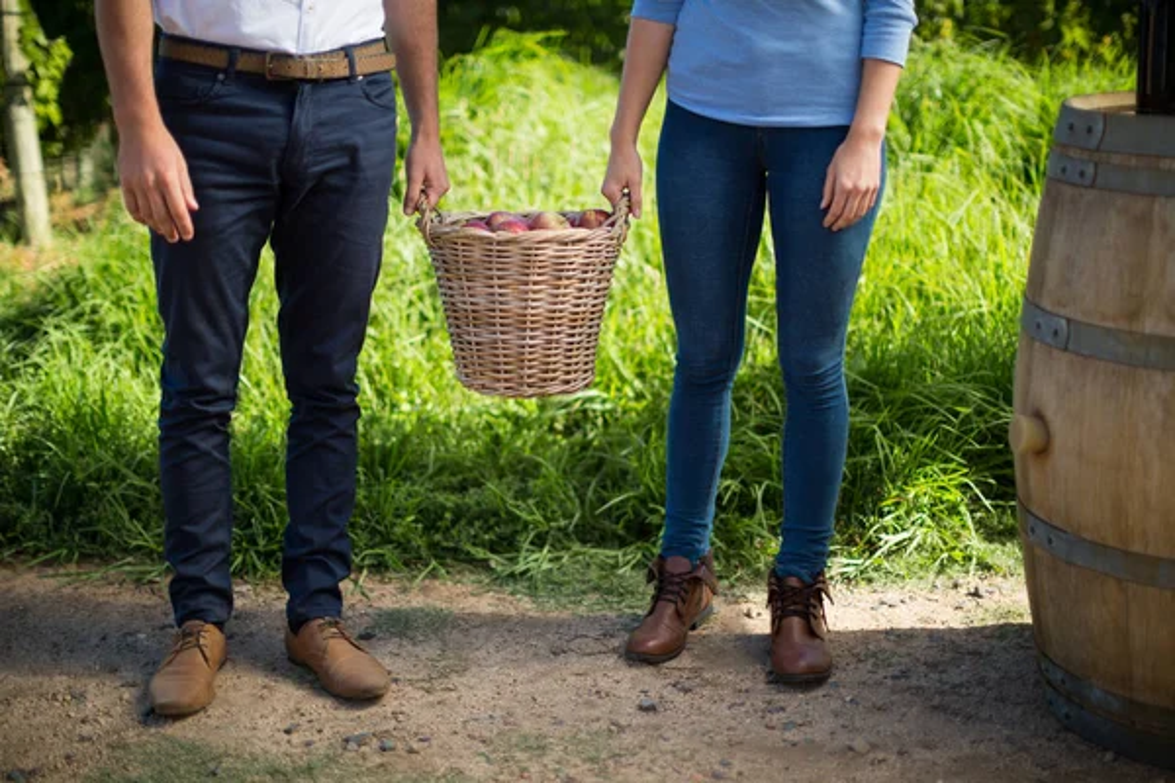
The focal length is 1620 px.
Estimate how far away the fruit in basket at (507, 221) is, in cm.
338.5
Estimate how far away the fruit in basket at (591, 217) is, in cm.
341.0
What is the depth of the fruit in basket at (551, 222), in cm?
336.7
